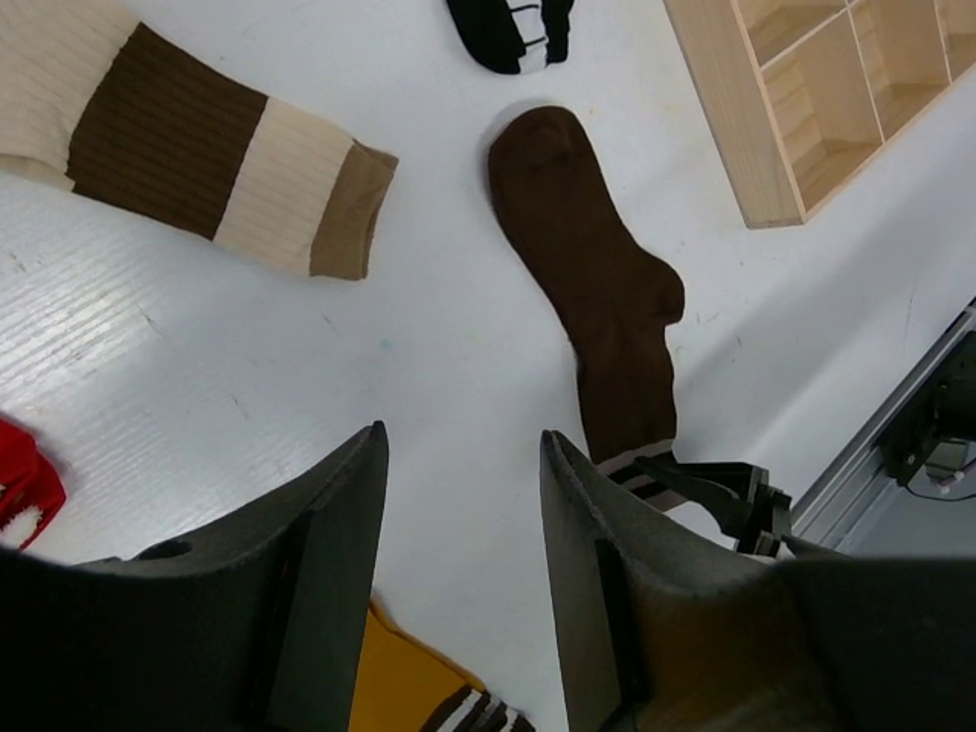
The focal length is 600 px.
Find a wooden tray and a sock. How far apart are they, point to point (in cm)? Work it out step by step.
Wooden tray: at (809, 84), depth ≈ 48.1 cm
Sock: at (615, 296), depth ≈ 41.9 cm
Difference in the image plane ≈ 25.0 cm
Depth difference = 48.1 - 41.9 = 6.2 cm
Total distance = √(difference in the image plane² + depth difference²) = √(25.0² + 6.2²) = 25.8 cm
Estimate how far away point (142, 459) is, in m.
0.295
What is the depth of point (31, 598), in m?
0.039
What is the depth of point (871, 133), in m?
0.468
